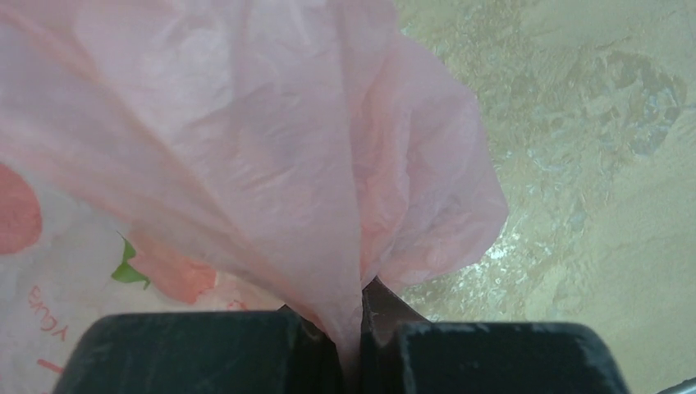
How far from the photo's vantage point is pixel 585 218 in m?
0.255

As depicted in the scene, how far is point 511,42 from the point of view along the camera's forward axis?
0.816 ft

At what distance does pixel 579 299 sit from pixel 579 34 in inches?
7.44

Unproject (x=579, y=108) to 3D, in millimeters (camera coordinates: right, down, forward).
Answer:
(158, -66, 249)

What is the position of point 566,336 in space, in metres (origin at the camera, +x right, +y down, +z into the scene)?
(0.020, 0.013, 0.033)

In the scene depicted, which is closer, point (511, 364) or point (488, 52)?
point (511, 364)

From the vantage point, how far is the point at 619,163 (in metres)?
0.250

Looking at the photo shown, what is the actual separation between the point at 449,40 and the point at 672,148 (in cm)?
17.3

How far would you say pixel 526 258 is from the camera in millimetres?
260

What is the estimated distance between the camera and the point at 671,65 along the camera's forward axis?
0.241 m

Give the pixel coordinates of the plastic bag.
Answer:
(246,165)

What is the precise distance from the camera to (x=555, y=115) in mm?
250

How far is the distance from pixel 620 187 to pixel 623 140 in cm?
3.3

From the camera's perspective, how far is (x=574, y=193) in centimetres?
25.4

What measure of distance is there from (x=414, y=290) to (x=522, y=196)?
0.343 feet

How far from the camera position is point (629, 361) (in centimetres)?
26.0
